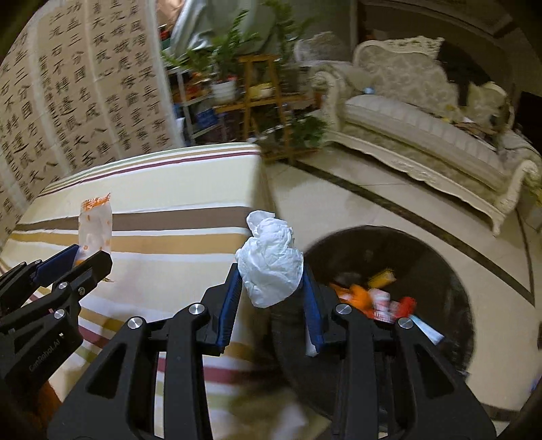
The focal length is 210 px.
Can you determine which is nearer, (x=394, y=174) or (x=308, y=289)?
(x=308, y=289)

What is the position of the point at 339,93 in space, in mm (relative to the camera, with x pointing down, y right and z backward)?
(-881, 475, -1222)

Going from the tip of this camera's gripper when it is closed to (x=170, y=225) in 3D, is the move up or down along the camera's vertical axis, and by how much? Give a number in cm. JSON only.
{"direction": "up", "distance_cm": 2.8}

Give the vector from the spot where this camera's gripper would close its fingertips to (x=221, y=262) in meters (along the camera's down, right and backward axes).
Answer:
(0.002, -0.045, -0.047)

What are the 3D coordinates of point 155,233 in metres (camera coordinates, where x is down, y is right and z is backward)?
(0.016, -0.128, -0.206)

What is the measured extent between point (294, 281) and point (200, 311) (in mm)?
49

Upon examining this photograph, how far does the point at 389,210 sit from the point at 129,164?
123.0cm

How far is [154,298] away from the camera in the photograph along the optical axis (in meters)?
0.151

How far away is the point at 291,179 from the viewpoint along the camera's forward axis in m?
1.322

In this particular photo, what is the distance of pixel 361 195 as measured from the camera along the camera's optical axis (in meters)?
1.184

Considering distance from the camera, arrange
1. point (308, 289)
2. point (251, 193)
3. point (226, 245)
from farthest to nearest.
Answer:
point (251, 193) > point (226, 245) > point (308, 289)

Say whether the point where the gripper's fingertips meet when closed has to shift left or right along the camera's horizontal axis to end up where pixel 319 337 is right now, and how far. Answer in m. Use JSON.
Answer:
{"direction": "right", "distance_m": 0.017}

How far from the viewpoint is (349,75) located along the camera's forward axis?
119.8 cm

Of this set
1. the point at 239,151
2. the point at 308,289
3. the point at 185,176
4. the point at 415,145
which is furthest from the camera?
the point at 415,145

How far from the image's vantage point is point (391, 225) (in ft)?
3.296

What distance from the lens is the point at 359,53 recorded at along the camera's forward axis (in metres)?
1.443

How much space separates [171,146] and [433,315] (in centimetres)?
125.7

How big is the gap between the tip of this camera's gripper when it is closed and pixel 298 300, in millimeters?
136

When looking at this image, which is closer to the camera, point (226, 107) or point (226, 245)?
point (226, 245)

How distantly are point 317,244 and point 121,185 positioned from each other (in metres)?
0.333

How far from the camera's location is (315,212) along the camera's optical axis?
1.108 metres

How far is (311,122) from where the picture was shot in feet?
4.346

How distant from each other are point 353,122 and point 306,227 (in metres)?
0.866

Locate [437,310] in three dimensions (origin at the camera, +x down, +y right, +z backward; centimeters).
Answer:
(13.4, 24.1, -20.9)

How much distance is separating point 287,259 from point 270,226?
21 millimetres

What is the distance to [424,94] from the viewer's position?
3.805 ft

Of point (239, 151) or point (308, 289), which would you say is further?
point (239, 151)
